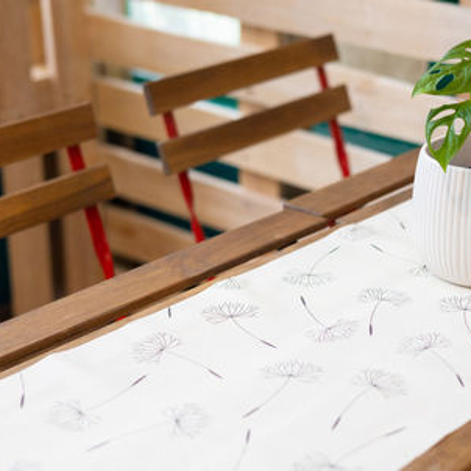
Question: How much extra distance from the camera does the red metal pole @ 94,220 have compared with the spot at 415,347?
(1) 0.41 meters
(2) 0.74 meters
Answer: (1)

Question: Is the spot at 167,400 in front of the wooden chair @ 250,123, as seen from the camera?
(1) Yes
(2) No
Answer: (1)

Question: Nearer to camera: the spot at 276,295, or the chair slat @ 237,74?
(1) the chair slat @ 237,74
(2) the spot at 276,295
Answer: (2)

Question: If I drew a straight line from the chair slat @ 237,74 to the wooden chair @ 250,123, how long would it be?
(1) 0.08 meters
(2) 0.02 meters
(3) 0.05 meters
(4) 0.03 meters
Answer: (1)

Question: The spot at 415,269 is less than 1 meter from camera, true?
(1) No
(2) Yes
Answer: (1)

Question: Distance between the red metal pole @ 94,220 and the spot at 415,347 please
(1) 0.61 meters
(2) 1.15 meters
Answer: (1)

